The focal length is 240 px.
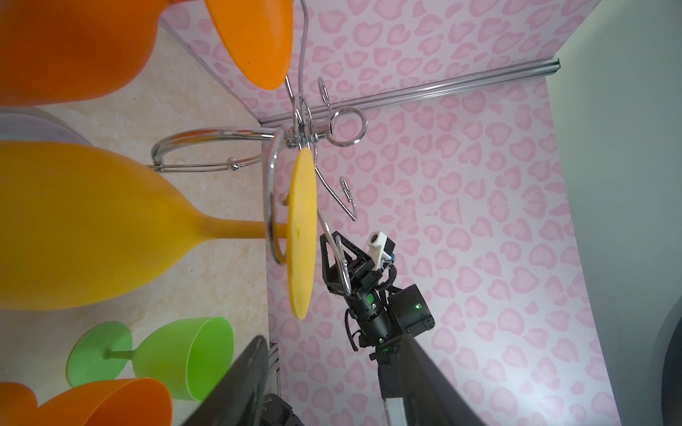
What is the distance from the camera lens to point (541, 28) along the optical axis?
61.8 cm

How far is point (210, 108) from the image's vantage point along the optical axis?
0.581 meters

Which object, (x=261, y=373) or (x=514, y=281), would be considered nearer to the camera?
(x=261, y=373)

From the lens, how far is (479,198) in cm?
74.7

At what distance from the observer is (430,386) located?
67mm

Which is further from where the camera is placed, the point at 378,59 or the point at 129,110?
the point at 378,59

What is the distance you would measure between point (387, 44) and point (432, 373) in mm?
718

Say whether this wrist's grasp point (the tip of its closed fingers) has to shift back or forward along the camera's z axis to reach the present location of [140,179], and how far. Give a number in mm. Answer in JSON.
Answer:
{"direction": "forward", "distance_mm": 19}

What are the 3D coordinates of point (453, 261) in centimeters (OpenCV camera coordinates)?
(38.0, 14.1, 74.3)

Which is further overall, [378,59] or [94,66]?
[378,59]

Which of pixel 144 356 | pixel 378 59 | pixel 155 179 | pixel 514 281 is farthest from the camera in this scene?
pixel 514 281

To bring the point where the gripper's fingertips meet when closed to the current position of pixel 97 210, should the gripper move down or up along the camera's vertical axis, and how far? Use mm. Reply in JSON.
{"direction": "up", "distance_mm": 52}

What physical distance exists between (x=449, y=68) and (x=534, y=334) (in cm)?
76.8

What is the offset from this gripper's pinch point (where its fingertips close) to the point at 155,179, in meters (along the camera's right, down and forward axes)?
(-0.088, -0.067, 0.026)

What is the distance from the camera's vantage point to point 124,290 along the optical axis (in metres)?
0.116

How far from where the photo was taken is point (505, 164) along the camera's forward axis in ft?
2.431

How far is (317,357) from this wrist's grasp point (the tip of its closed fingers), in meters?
0.787

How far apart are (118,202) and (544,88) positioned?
1.043 m

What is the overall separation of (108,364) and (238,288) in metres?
0.310

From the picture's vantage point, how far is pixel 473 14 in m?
0.561

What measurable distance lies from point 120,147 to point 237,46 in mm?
399

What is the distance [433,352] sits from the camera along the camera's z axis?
72.1 centimetres

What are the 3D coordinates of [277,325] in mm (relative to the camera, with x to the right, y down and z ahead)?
(-183, 357, 810)

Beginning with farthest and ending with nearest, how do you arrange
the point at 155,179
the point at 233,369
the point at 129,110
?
1. the point at 129,110
2. the point at 155,179
3. the point at 233,369

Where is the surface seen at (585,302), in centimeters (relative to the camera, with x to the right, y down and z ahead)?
(71.6, 23.5, 67.1)

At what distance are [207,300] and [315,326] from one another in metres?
0.396

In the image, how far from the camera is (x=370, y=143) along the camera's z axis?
0.827 meters
